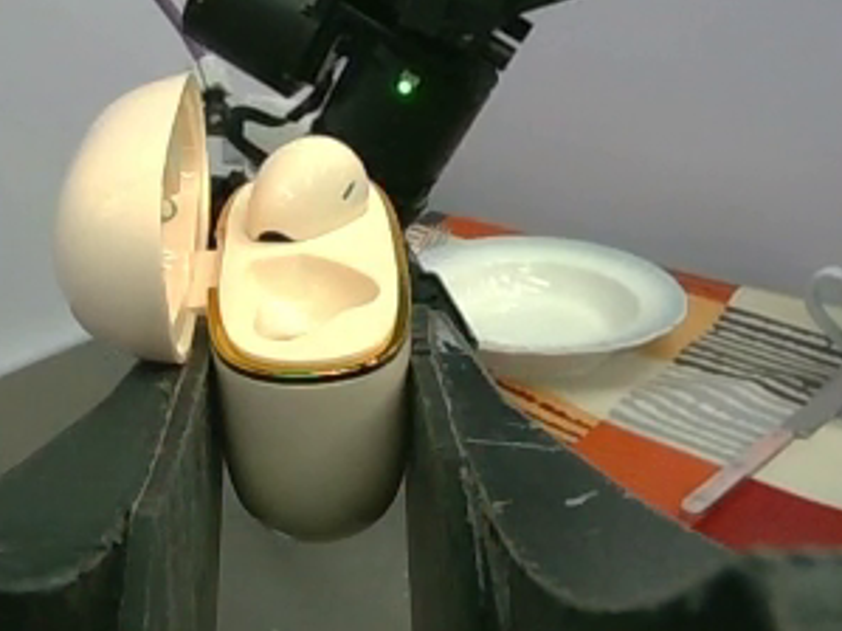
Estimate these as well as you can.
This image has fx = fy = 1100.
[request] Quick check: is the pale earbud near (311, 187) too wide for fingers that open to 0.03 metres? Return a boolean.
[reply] false
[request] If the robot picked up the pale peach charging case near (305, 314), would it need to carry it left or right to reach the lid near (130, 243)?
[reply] left
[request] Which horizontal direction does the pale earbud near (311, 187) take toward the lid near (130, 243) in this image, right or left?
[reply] left
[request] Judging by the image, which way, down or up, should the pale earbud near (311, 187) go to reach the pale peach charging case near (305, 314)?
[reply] down
